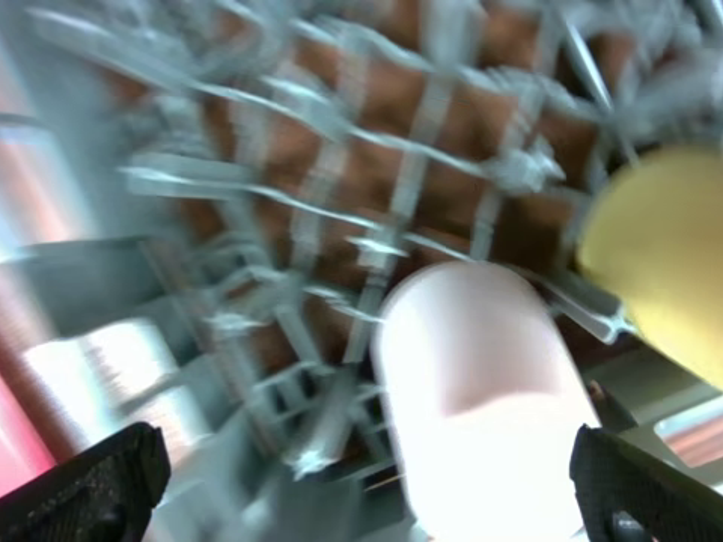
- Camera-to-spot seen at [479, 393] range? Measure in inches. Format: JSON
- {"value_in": 5.3}
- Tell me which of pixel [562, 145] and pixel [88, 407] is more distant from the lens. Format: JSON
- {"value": "pixel [562, 145]"}
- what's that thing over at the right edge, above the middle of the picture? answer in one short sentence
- it's a smooth, rounded yellow object, but it's too blurry to say exactly what.
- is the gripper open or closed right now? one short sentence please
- the gripper is open.
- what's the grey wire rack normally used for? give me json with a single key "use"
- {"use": "holding items in place"}
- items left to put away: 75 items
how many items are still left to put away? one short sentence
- there are 75 items left to put away.
